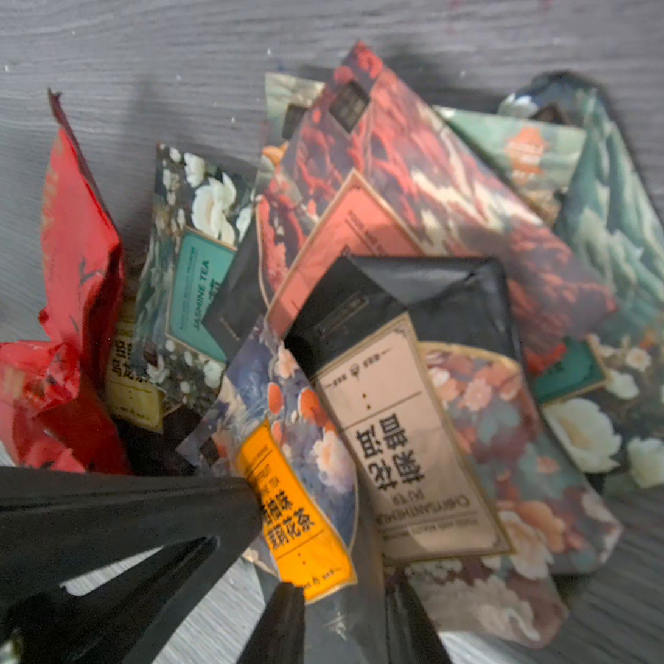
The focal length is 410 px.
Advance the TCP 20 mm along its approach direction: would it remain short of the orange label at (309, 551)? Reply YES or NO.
NO
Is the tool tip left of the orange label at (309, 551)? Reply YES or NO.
NO
